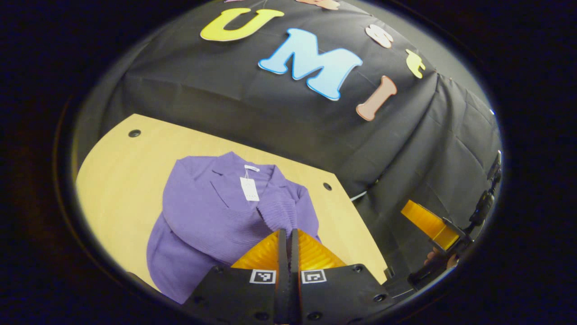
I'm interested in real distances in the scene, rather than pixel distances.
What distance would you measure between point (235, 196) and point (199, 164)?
6.60 inches

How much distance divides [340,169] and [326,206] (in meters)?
0.393

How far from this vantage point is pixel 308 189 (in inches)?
24.25

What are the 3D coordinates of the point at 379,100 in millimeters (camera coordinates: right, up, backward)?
(497, 398, -600)

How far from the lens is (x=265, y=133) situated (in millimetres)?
662

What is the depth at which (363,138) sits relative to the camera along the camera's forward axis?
0.767m

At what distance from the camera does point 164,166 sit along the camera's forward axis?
1.061ft

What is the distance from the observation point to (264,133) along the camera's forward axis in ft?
2.166

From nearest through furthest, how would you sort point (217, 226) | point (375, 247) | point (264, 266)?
point (264, 266), point (217, 226), point (375, 247)

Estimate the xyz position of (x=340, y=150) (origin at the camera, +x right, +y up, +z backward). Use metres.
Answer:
(0.303, 0.091, -0.805)

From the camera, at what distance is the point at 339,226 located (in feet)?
1.610

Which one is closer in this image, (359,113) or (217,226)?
(217,226)

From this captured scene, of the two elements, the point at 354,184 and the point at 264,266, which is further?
the point at 354,184

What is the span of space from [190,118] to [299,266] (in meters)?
0.739

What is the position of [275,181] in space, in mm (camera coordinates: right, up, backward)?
(-48, -71, -524)

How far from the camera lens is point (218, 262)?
19.5 cm

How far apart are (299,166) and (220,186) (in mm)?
455

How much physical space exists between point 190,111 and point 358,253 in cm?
98.2

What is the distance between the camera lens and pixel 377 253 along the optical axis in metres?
0.425

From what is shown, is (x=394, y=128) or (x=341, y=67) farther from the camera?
(x=394, y=128)

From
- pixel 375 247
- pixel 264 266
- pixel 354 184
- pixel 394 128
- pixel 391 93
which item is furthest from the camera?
pixel 354 184

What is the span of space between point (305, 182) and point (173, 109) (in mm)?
772

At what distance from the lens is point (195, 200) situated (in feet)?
0.946
